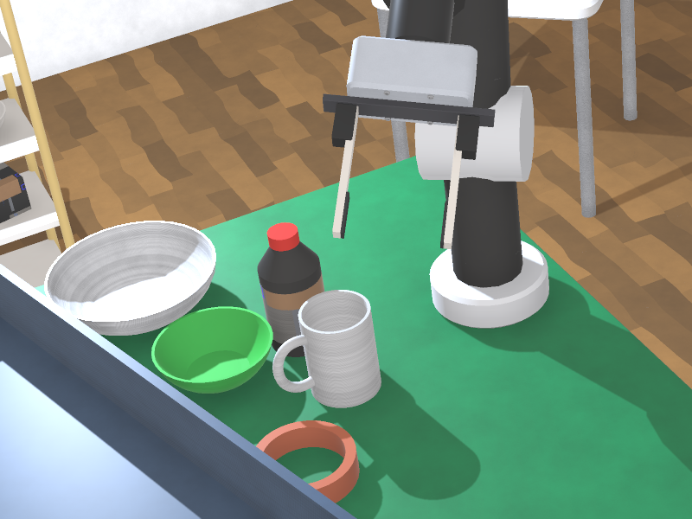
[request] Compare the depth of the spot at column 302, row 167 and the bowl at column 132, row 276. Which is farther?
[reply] the spot at column 302, row 167
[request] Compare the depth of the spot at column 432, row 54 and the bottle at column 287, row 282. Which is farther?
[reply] the bottle at column 287, row 282
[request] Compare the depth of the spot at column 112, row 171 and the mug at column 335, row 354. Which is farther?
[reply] the spot at column 112, row 171
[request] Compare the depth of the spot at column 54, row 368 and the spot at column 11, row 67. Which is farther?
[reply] the spot at column 11, row 67
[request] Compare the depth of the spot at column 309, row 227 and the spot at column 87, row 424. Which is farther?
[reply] the spot at column 309, row 227
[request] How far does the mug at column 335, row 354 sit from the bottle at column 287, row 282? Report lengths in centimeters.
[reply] 10 centimeters
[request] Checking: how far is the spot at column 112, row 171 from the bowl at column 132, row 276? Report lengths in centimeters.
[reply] 183 centimeters
